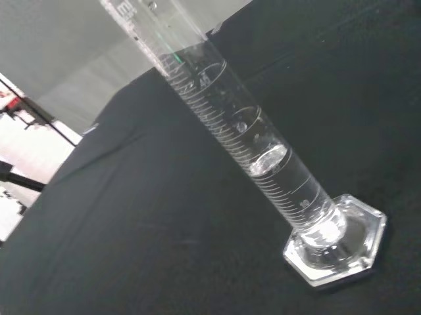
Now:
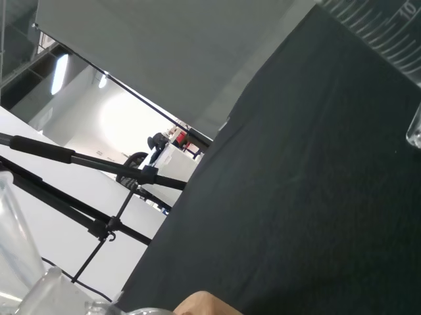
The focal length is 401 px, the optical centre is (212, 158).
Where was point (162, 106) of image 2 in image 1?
[5, 74]
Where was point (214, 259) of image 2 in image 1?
[104, 296]
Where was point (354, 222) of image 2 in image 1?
[244, 303]
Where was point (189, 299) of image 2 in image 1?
out of view
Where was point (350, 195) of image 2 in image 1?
[241, 278]
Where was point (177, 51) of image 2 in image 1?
[34, 20]
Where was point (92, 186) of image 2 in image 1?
out of view
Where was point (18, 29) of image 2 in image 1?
out of view
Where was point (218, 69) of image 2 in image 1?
[77, 50]
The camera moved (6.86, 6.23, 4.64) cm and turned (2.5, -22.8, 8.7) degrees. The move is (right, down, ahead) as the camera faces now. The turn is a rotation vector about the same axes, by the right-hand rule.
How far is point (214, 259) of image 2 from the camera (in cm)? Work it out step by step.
In image 1: (104, 296)
Lens distortion: small
Without the rotation = (104, 296) rotated by (-2.5, 22.8, -8.7) degrees = (289, 316)
Disparity in x = 289 - 214 = 75 px
Pixels from centre = 289 - 212 = 77 px
Depth = (focal length · move right - pixels from centre · move ahead) / disparity = (401 · 6.86 - 77 · 4.64) / 75 = (2750.86 - 357.28) / 75 = 2393.58 / 75 = 31.9 cm
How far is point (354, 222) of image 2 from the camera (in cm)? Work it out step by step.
In image 1: (244, 303)
Lens distortion: small
Without the rotation = (244, 303) rotated by (-2.5, 22.8, -8.7) degrees = (449, 324)
Disparity in y = 324 - 222 = 102 px
Pixels from centre = 324 - 158 = 166 px
Depth = (focal length · move down - pixels from centre · move ahead) / disparity = (401 · 6.23 - 166 · 4.64) / 102 = (2498.23 - 770.24) / 102 = 1727.99 / 102 = 16.9 cm
